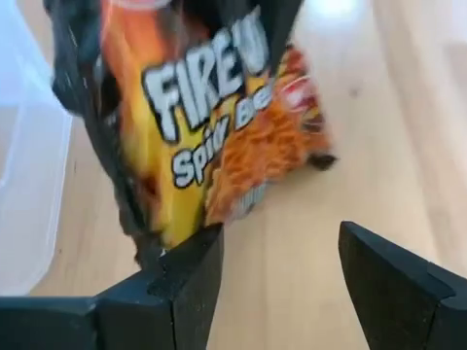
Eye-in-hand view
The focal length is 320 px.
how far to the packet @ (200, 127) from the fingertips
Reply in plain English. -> The distance separating the packet @ (200, 127) from the fingertips is 45 mm.
